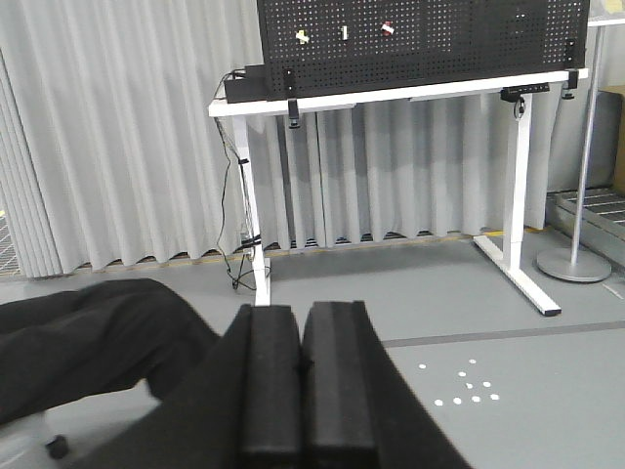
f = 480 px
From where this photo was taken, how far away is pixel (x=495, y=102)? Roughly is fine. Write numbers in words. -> Two hundred twenty-one centimetres
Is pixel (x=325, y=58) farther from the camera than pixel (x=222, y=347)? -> Yep
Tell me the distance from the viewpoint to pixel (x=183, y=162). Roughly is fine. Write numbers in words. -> Two hundred twenty-four centimetres
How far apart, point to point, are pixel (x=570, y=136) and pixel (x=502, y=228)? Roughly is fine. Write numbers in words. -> Fifty-eight centimetres
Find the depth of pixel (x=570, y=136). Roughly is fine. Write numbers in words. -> Two hundred forty-three centimetres
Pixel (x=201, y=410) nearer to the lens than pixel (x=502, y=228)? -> Yep
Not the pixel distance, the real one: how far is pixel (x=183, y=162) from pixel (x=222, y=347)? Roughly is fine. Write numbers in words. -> Two hundred twenty-three centimetres
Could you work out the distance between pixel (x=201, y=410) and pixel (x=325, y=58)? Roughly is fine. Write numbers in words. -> One hundred forty-five centimetres
